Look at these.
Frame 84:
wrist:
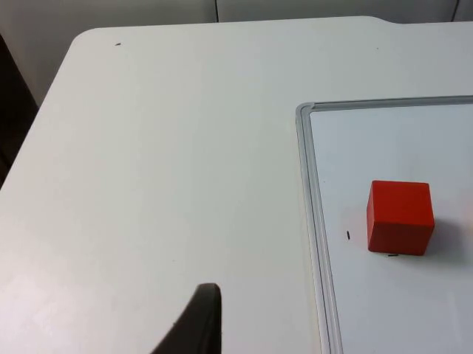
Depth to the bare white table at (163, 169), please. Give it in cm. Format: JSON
{"value_cm": 52.8}
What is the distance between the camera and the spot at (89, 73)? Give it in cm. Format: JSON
{"value_cm": 67.0}
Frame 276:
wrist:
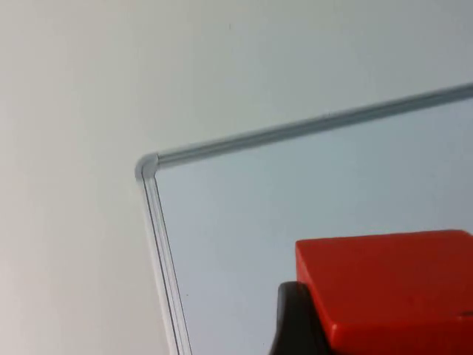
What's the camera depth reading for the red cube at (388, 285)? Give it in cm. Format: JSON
{"value_cm": 10.5}
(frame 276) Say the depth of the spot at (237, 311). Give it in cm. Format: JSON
{"value_cm": 38.6}
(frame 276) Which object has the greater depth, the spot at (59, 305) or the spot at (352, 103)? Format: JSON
{"value": "spot at (352, 103)"}
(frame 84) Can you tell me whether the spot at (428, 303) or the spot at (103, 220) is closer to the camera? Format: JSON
{"value": "spot at (428, 303)"}
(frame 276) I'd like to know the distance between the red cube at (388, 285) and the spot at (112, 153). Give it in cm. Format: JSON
{"value_cm": 36.9}
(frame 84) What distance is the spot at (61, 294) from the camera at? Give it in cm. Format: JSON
{"value_cm": 42.8}
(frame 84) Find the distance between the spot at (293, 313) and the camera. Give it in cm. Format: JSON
{"value_cm": 40.0}
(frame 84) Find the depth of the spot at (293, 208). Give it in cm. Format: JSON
{"value_cm": 47.6}
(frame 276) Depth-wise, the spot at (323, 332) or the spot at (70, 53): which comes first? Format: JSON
{"value": "spot at (323, 332)"}
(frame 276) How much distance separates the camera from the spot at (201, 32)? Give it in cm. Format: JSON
{"value_cm": 49.1}
